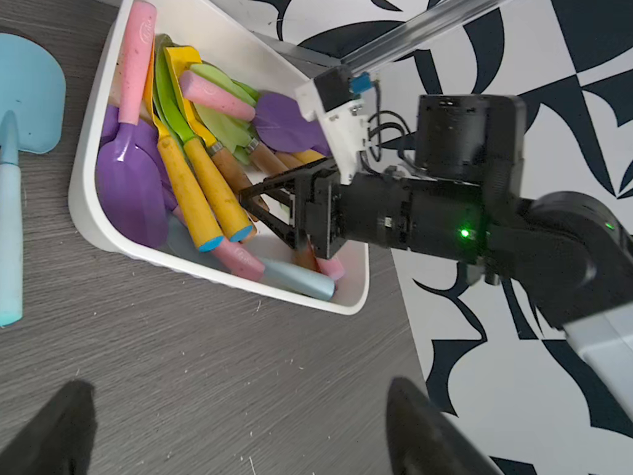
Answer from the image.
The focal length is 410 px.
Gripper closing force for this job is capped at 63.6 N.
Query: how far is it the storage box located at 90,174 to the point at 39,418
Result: ~211 millimetres
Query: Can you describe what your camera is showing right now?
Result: A black robot arm with a gripper reaches into a white bin full of colourful toy shovels and similar tools, while a light blue shovel lies outside it on a grey wood-grain surface.
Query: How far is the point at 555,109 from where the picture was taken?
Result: 650 millimetres.
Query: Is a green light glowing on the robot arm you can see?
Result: Yes, it is.
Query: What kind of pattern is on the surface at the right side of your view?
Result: Bold black-and-white curved shapes
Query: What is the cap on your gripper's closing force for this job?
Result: 63.6 N
